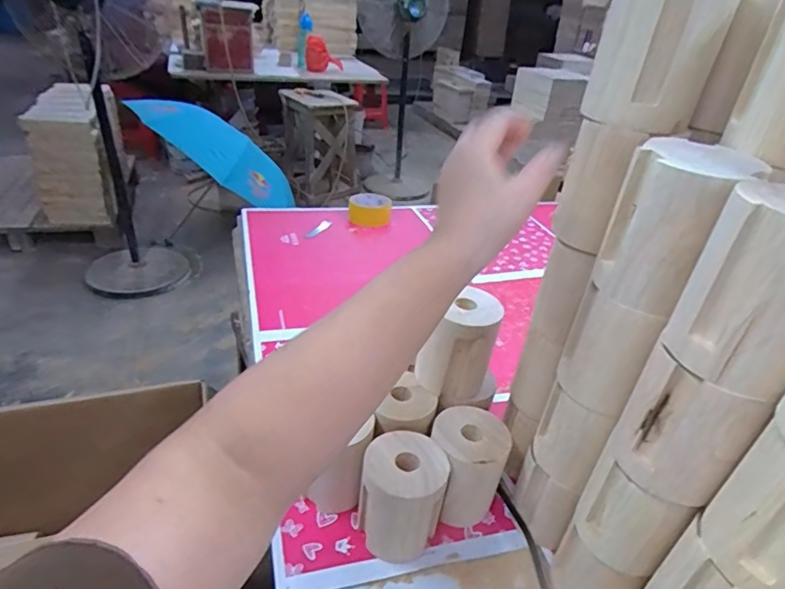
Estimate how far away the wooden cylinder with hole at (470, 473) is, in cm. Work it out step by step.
Edge pixels: (458, 405), (472, 526)
Actual size ≈ 12.9 cm
Size in pixels = √((472 − 458)² + (526 − 405)²) = 122 px
Focal length ≈ 510 px
Depth = focal length × actual size / size in pixels = 510 × 12.9 / 122 = 53.9 cm
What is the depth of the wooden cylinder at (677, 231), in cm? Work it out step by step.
Edge pixels: (707, 144), (644, 312)
Actual size ≈ 12.2 cm
Size in pixels = √((707 − 644)² + (312 − 144)²) = 179 px
Depth = focal length × actual size / size in pixels = 510 × 12.2 / 179 = 34.8 cm
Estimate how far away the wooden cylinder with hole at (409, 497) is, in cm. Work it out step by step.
Edge pixels: (415, 432), (389, 563)
Actual size ≈ 13.2 cm
Size in pixels = √((415 − 389)² + (563 − 432)²) = 134 px
Depth = focal length × actual size / size in pixels = 510 × 13.2 / 134 = 50.2 cm
